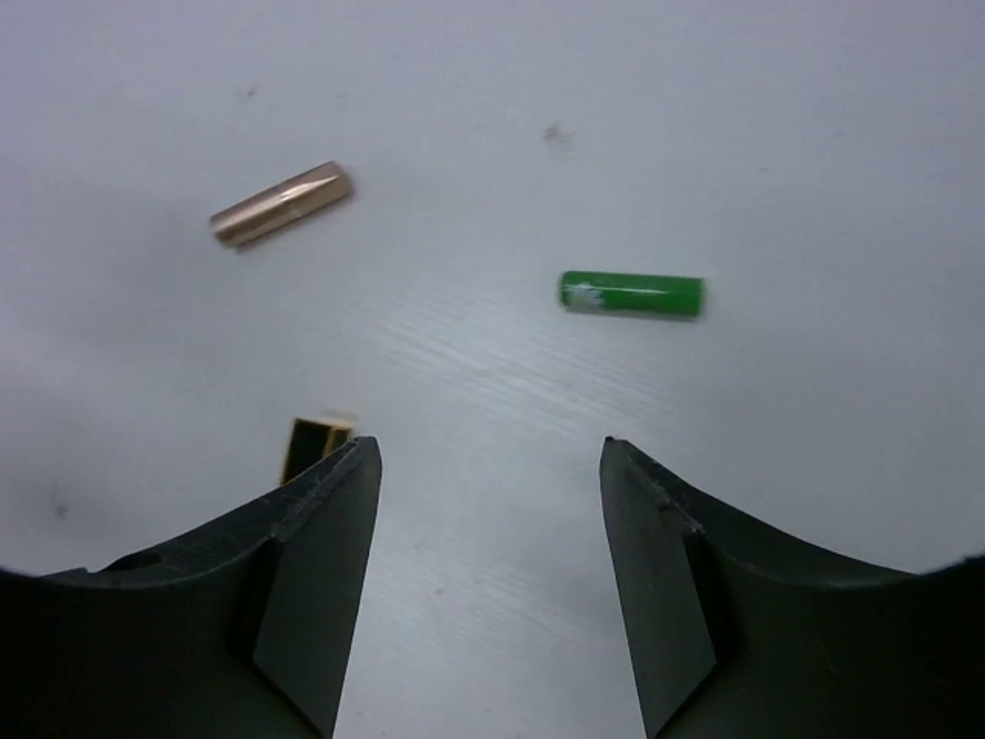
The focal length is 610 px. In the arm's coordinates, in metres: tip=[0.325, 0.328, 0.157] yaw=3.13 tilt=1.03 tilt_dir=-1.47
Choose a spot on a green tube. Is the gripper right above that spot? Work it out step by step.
Green tube: pixel (633, 293)
Going straight down, the gripper lands at: (552, 459)
Gap right in the image: about 0.041 m
Gap up in the image: about 0.076 m
Image right, in the arm's axes = (cos(yaw), sin(yaw)) = (cos(3.13), sin(3.13)) = (-1.000, 0.012)
Image up, in the arm's axes = (-sin(yaw), cos(yaw)) = (-0.012, -1.000)
Move = gap right * image right + gap up * image up = 0.041 * (-1.000, 0.012) + 0.076 * (-0.012, -1.000) = (-0.042, -0.076) m
Goal = tip + move = (0.325, 0.328) + (-0.042, -0.076) = (0.283, 0.252) m
Length of the move = sqrt((-0.042)^2 + (-0.076)^2) = 0.087 m
Lined up (within 0.02 m)? 0.087 >= 0.02, so no
